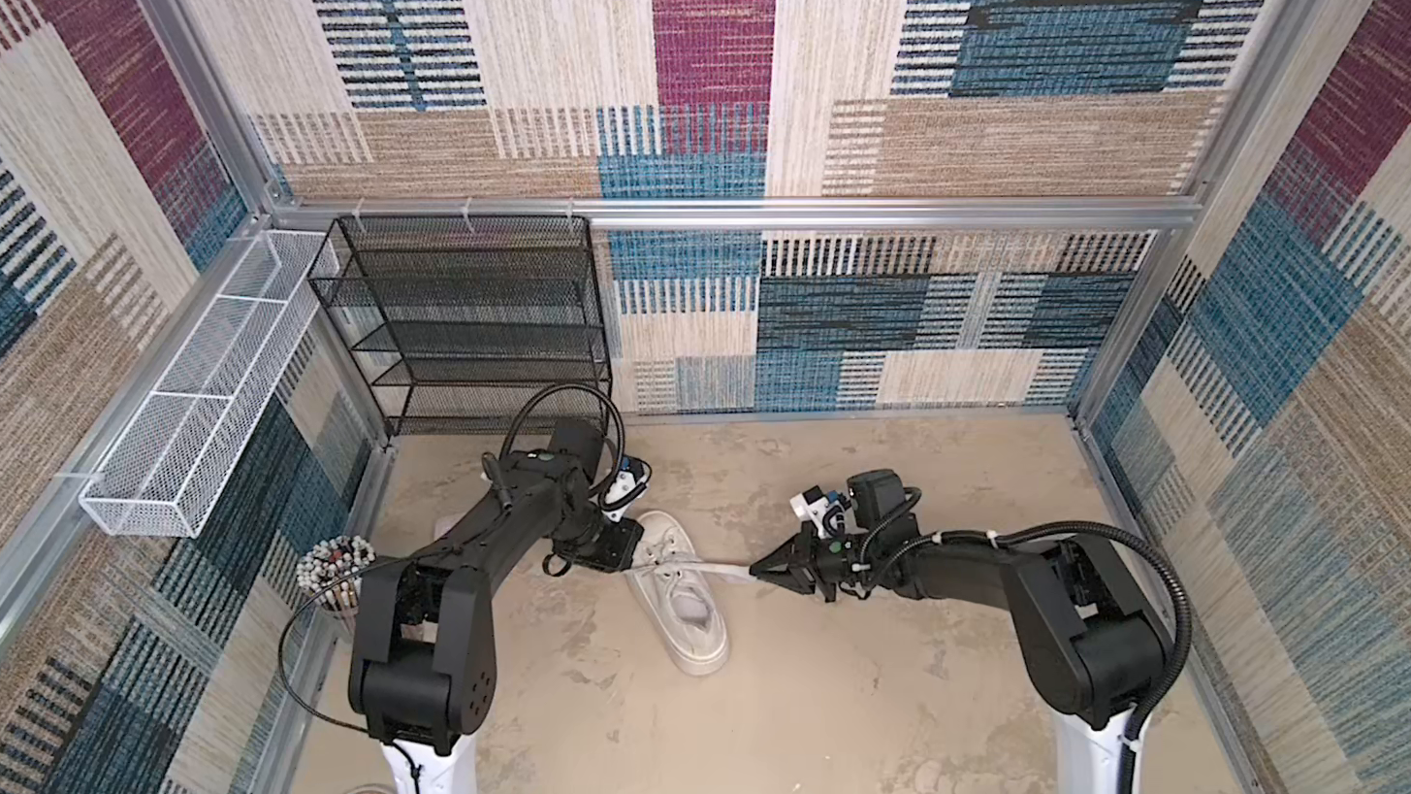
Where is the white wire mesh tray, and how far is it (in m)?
(193, 427), 0.750 m
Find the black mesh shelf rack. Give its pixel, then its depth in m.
(458, 326), 1.119 m
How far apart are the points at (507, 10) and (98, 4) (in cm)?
37.9
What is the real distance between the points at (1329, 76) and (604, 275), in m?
0.858
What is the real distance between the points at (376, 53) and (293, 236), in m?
0.267
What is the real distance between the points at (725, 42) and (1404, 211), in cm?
68.5
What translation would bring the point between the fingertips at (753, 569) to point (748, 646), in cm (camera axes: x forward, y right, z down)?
-0.1, -0.6, 10.2
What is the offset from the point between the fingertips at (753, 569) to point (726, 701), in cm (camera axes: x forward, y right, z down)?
-4.1, -3.6, 16.2
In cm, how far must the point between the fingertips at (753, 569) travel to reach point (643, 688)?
20.8
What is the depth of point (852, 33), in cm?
80.6
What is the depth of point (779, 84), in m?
0.851
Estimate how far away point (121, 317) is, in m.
0.724
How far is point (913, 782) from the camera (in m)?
0.856
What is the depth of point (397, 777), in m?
0.577
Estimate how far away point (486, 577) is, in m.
0.552
